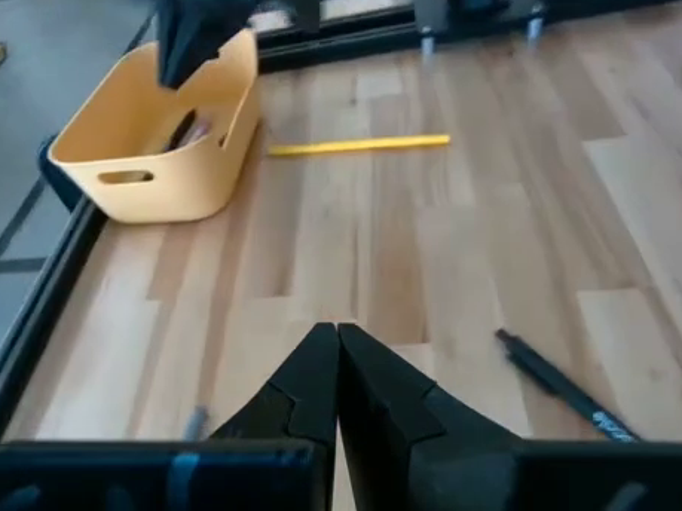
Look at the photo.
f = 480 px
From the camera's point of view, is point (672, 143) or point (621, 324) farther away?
point (672, 143)
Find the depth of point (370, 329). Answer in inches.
12.1
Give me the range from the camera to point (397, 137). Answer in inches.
17.2
